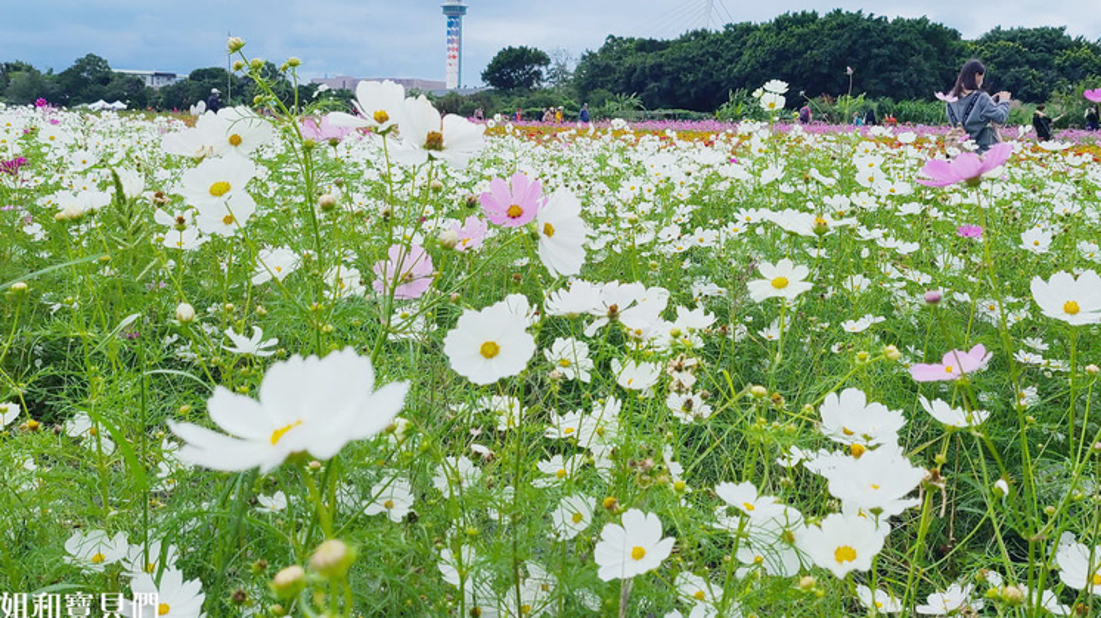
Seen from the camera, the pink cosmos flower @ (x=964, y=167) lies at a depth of 69 cm.
